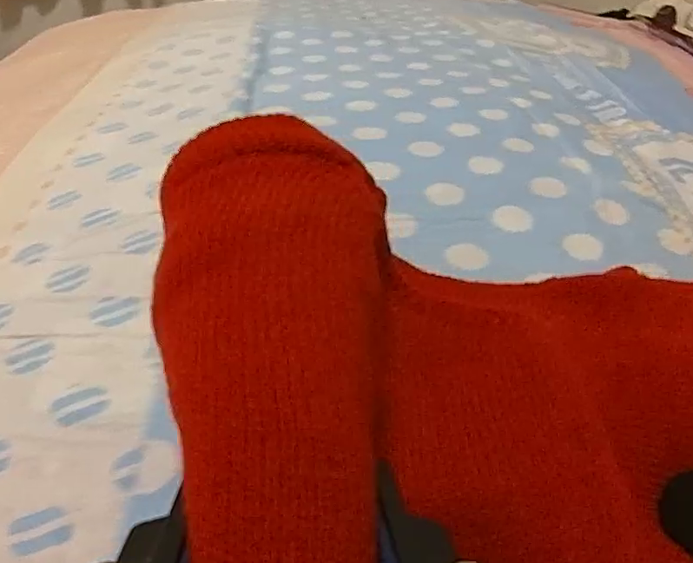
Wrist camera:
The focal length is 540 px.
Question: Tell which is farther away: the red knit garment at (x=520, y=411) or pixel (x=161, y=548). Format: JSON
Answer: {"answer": "red knit garment at (x=520, y=411)"}

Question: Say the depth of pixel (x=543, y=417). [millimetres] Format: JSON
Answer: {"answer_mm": 125}

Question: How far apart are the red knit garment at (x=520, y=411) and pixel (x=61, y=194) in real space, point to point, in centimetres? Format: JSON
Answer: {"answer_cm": 40.8}

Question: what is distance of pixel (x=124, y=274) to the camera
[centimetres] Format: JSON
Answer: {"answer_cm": 31.8}

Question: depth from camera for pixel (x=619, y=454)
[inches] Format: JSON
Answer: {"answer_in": 4.6}

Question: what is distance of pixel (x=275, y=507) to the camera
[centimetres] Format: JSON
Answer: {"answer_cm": 8.4}

